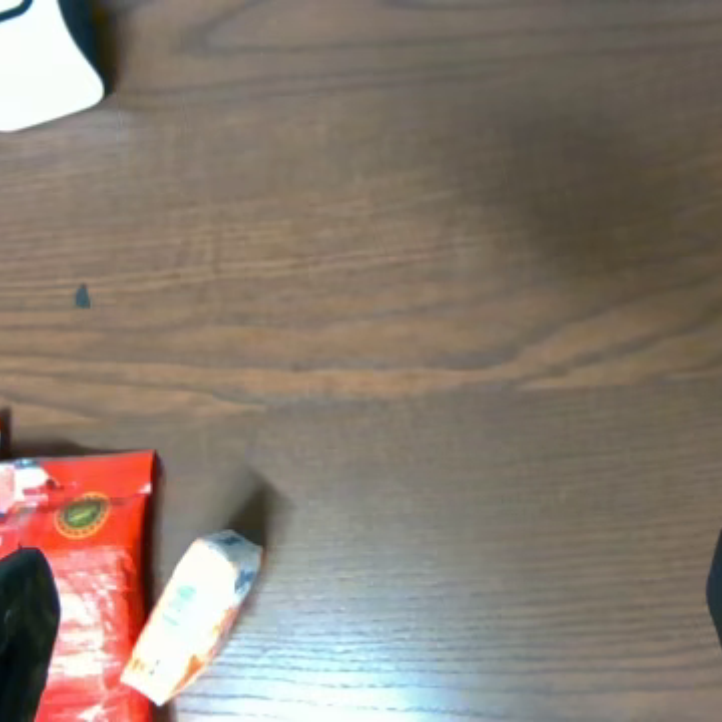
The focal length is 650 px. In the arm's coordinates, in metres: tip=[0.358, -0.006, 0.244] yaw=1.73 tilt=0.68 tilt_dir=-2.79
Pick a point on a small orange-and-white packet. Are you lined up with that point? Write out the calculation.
Small orange-and-white packet: at (205, 592)
Going straight down, the gripper lands at: (445, 540)
Error right in the image ≈ -0.109 m
Error up in the image ≈ -0.023 m
Image right, in the arm's axes = (cos(yaw), sin(yaw)) = (cos(1.73), sin(1.73)) = (-0.159, 0.987)
Image up, in the arm's axes = (-sin(yaw), cos(yaw)) = (-0.987, -0.159)
Move = error right · image right + error up · image up = -0.109 · (-0.159, 0.987) + (-0.023) · (-0.987, -0.159) = (0.040, -0.104) m
Goal = tip + move = (0.358, -0.006) + (0.040, -0.104) = (0.398, -0.110) m
Distance to move = √(0.040² + (-0.104)²) = 0.111 m
Lined up (within 0.02 m)? 0.111 ≥ 0.02, so no
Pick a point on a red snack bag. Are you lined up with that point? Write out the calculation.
Red snack bag: at (55, 504)
Going straight down, the gripper lands at: (445, 540)
Error right in the image ≈ -0.210 m
Error up in the image ≈ 0.017 m
Image right, in the arm's axes = (cos(yaw), sin(yaw)) = (cos(1.73), sin(1.73)) = (-0.159, 0.987)
Image up, in the arm's axes = (-sin(yaw), cos(yaw)) = (-0.987, -0.159)
Move = error right · image right + error up · image up = -0.210 · (-0.159, 0.987) + 0.017 · (-0.987, -0.159) = (0.017, -0.210) m
Goal = tip + move = (0.358, -0.006) + (0.017, -0.210) = (0.375, -0.216) m
Distance to move = √(0.017² + (-0.210)²) = 0.211 m
Lined up (within 0.02 m)? 0.211 ≥ 0.02, so no
